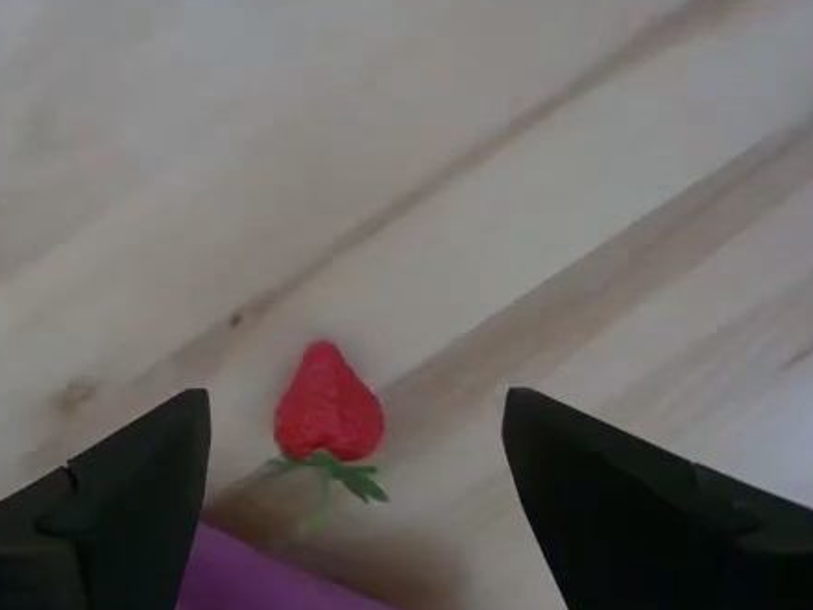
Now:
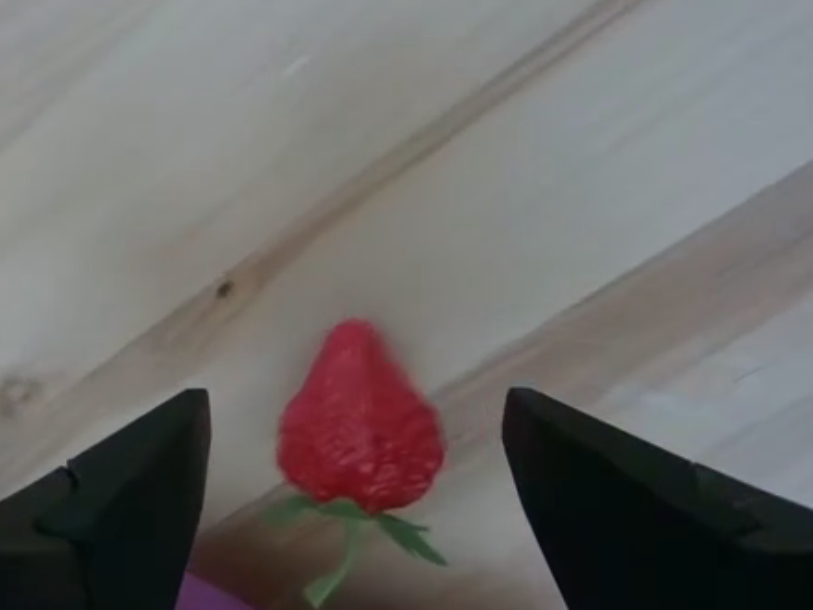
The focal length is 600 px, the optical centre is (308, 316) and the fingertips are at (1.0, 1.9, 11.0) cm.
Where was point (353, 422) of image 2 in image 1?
[325, 406]
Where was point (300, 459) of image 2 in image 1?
[290, 431]
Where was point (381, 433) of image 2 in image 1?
[344, 413]
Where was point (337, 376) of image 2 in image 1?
[313, 376]
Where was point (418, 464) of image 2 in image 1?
[368, 432]
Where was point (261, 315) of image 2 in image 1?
[259, 337]
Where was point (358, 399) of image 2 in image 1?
[328, 391]
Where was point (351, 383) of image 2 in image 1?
[323, 381]
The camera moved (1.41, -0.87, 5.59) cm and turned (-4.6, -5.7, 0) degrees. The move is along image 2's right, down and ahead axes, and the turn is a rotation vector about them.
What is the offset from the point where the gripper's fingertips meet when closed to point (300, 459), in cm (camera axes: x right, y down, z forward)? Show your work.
Same point in image 1: (290, 431)
Lens distortion: small
Without the rotation = (290, 431) rotated by (4.6, 5.7, 0) degrees = (350, 382)
Disparity in y = 382 - 459 = -77 px
Pixels from centre = 382 - 316 = 66 px
Depth = (focal length * move down - pixels from centre * move ahead) / disparity = (600 * (-0.87) - 66 * 5.59) / (-77) = (-522 - 368.94) / (-77) = -890.94 / (-77) = 11.6 cm
Right of the camera = (x - centre x) * depth / focal length = (300 - 308) * 11.6 / 600 = -0.2 cm
Down from the camera = (y - centre y) * depth / focal length = (459 - 316) * 11.6 / 600 = 2.8 cm
Offset = (right, down, depth) - fingertips = (-0.2, 2.8, 11.6) - (1.0, 1.9, 11.0) = (-1.2, 0.9, 0.6) cm
Between the fingers? maybe
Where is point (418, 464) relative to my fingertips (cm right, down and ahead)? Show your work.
Same point in image 1: (368, 432)
Lens distortion: small
Without the rotation = (368, 432) rotated by (4.6, 5.7, 0) degrees = (428, 384)
Disparity in y = 384 - 464 = -80 px
Pixels from centre = 384 - 316 = 68 px
Depth = (focal length * move down - pixels from centre * move ahead) / disparity = (600 * (-0.87) - 68 * 5.59) / (-80) = (-522 - 380.12) / (-80) = -902.12 / (-80) = 11.3 cm
Right of the camera = (x - centre x) * depth / focal length = (418 - 308) * 11.3 / 600 = 2.1 cm
Down from the camera = (y - centre y) * depth / focal length = (464 - 316) * 11.3 / 600 = 2.8 cm
Offset = (right, down, depth) - fingertips = (2.1, 2.8, 11.3) - (1.0, 1.9, 11.0) = (1.1, 0.9, 0.3) cm
Between the fingers? yes
